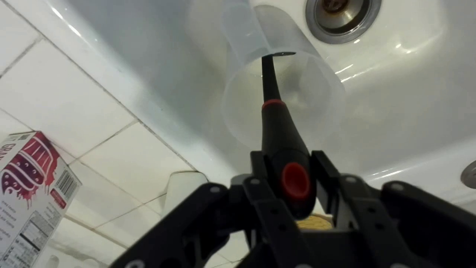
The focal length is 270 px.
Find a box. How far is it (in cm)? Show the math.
Position in the image: (40, 185)
Edge pixels: (40, 131), (40, 251)
Size in the image = 251 - 131 = 120 px
Real size ≈ 13.2 cm
Depth = focal length * real size / size in the image = 270 * 13.2 / 120 = 29.7 cm
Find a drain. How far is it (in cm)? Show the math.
Position in the image: (339, 19)
Edge pixels: (306, 21), (373, 21)
Size in the image = 373 - 306 = 67 px
Real size ≈ 10.0 cm
Depth = focal length * real size / size in the image = 270 * 10.0 / 67 = 40.3 cm
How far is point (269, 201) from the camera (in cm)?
10.3
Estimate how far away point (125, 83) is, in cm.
27.8
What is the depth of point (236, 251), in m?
0.498
